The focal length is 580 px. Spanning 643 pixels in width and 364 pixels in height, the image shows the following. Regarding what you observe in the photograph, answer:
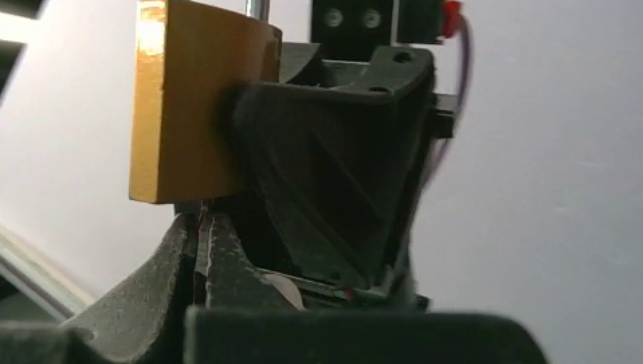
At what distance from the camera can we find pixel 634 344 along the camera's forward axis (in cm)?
70.9

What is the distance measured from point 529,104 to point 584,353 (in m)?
0.29

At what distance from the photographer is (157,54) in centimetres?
11.9

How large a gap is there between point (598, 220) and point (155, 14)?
26.75 inches

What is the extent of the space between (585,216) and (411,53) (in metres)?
0.55

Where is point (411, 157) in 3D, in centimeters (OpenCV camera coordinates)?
(3.1, -0.9, 21.5)

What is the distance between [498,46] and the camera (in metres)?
0.70

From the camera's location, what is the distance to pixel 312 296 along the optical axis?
0.20m

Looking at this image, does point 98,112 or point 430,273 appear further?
point 98,112

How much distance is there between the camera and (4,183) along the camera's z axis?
854mm

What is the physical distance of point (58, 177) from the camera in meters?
0.83

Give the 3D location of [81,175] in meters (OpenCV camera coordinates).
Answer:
(-0.357, -0.009, 0.824)

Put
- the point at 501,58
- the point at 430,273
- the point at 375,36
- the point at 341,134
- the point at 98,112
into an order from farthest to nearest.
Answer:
1. the point at 98,112
2. the point at 430,273
3. the point at 501,58
4. the point at 375,36
5. the point at 341,134

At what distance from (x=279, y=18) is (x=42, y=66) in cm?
37.2

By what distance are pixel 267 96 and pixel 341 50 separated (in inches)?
5.68

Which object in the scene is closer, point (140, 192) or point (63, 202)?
point (140, 192)

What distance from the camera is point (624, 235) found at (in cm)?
69.8

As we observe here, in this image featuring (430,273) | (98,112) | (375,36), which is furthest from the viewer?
(98,112)

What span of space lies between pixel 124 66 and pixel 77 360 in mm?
815

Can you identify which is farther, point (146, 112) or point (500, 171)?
point (500, 171)

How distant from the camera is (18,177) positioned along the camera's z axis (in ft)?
2.78

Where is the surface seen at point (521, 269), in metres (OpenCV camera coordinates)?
(0.229, 0.101, 0.725)

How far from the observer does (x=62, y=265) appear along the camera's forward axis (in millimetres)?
849
